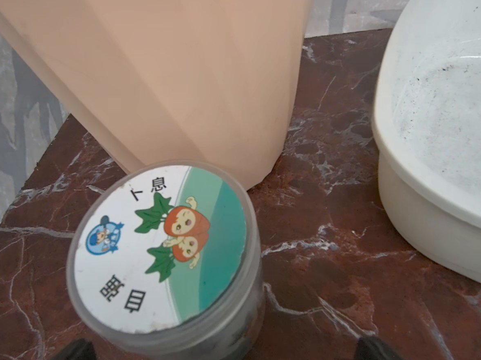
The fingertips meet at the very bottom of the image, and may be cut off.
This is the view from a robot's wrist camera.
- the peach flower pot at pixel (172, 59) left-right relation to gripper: left
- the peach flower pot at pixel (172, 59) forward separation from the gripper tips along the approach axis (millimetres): 67
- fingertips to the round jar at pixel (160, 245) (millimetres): 45
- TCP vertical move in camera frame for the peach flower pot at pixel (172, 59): up
